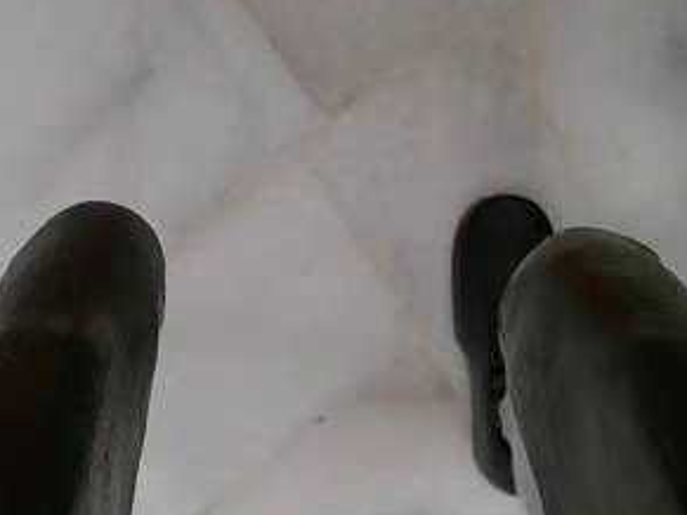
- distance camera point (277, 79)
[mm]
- 642 millimeters.
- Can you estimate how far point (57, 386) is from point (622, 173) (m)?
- 0.621 meters.
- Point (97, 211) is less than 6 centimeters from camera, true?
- No.
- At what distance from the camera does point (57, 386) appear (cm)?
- 6.8 centimeters.
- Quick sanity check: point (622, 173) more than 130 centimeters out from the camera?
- No.
